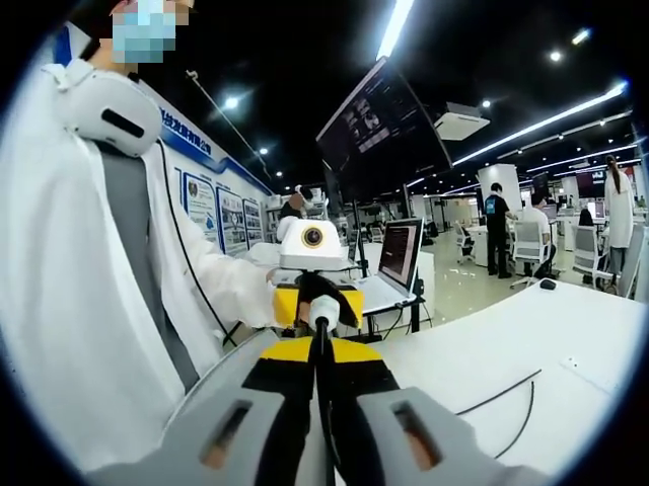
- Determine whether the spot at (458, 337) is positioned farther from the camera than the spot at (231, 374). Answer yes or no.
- yes
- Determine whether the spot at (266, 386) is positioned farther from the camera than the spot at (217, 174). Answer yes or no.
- no
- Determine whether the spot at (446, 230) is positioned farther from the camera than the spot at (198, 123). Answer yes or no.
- yes
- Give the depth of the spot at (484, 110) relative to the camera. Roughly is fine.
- Maybe 216 cm.
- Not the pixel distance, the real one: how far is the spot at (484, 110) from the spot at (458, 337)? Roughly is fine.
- Somewhere around 359 cm.
